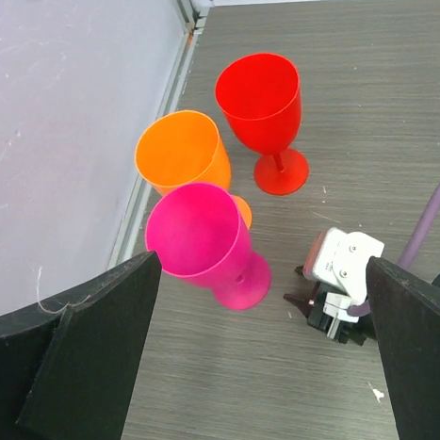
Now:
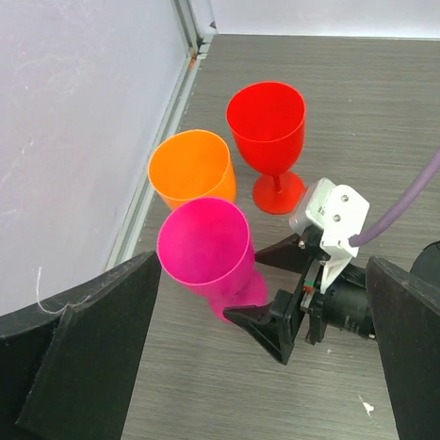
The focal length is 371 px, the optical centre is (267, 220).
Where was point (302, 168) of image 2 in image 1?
[306, 144]
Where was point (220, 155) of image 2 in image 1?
[211, 137]
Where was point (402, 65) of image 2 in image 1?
[412, 26]
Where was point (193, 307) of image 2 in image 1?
[196, 295]
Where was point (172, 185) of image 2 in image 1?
[164, 170]
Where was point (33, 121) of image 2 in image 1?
[18, 111]
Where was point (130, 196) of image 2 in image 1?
[132, 183]
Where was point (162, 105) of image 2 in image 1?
[160, 86]
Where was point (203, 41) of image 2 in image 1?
[200, 15]
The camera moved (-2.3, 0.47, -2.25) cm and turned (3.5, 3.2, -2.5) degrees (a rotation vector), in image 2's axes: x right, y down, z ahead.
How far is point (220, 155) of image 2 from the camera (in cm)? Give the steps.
In image 1: (211, 137)
Lens distortion: small
Corrected for the turn = (211, 137) rotated by (-3.5, -3.2, 2.5) degrees = (194, 157)
Disparity in x = 194 − 220 = -26 px
Pixels from centre = 194 − 267 = -73 px
Depth = (focal length × move right − pixels from centre × move ahead) / disparity = (371 × (-2.3) − (-73) × (-2.25)) / (-26) = (-853.3 − 164.25) / (-26) = -1017.55 / (-26) = 39.1 cm
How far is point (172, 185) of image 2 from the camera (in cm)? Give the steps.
In image 1: (164, 170)
Lens distortion: small
Corrected for the turn = (164, 170) rotated by (-3.5, -3.2, 2.5) degrees = (144, 187)
Disparity in x = 144 − 172 = -28 px
Pixels from centre = 144 − 267 = -123 px
Depth = (focal length × move right − pixels from centre × move ahead) / disparity = (371 × (-2.3) − (-123) × (-2.25)) / (-28) = (-853.3 − 276.75) / (-28) = -1130.05 / (-28) = 40.4 cm
